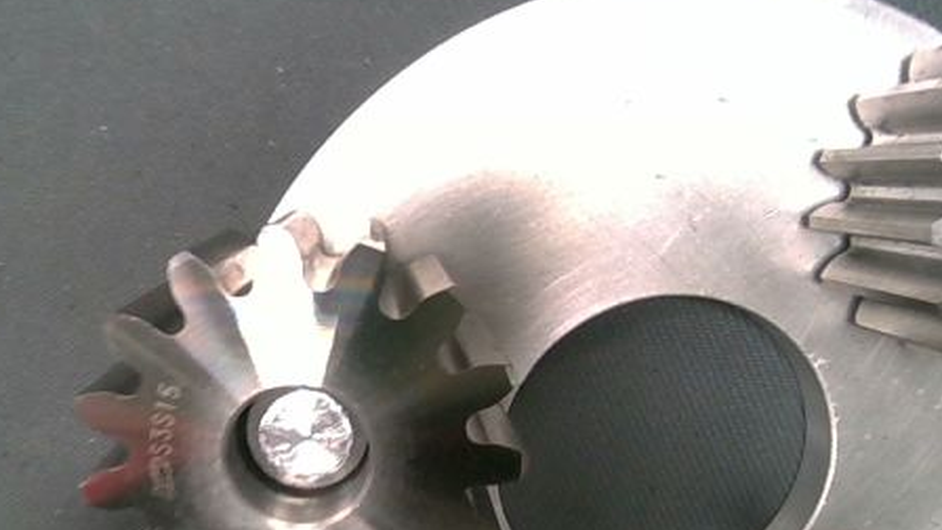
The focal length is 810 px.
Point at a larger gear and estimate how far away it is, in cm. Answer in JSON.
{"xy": [196, 446], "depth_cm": 9.1}
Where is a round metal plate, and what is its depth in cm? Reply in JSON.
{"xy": [661, 120], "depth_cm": 11.2}
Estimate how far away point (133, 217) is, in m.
0.122
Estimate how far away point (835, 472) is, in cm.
12.7
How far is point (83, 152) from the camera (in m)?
0.119
